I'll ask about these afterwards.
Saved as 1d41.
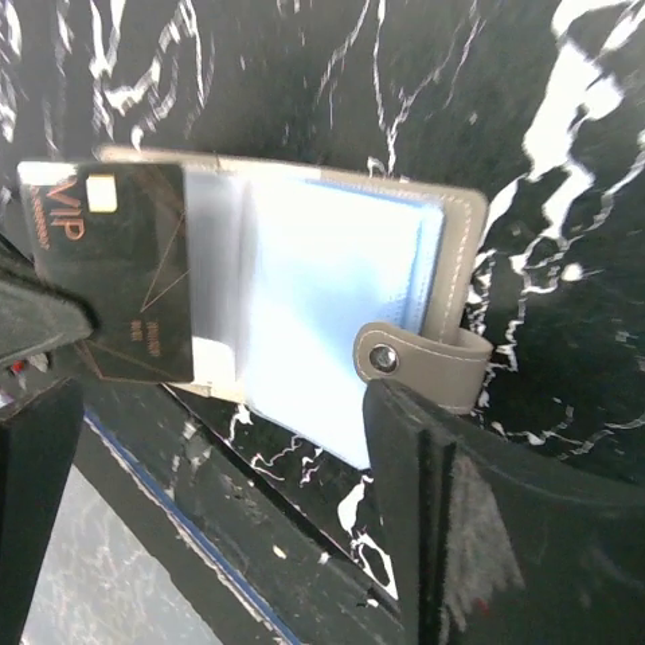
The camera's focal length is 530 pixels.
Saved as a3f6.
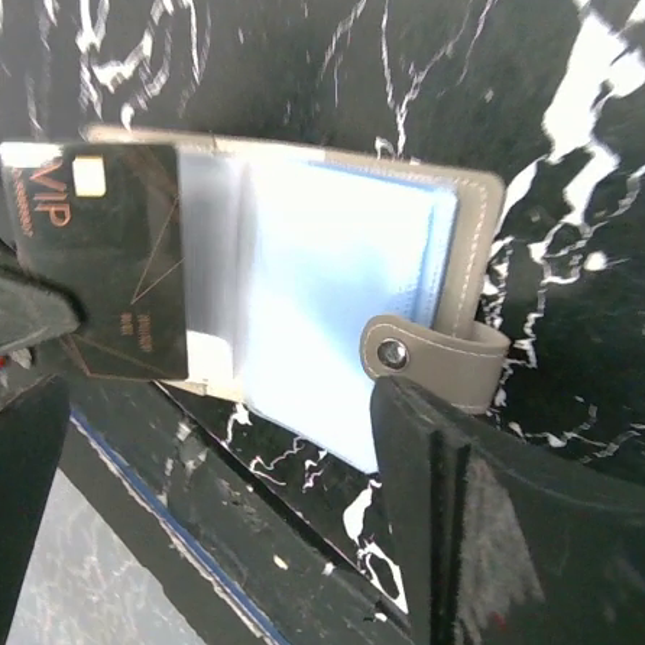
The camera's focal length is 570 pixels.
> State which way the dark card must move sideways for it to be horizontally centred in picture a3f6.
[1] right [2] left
1
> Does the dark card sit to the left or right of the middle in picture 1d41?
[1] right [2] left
2
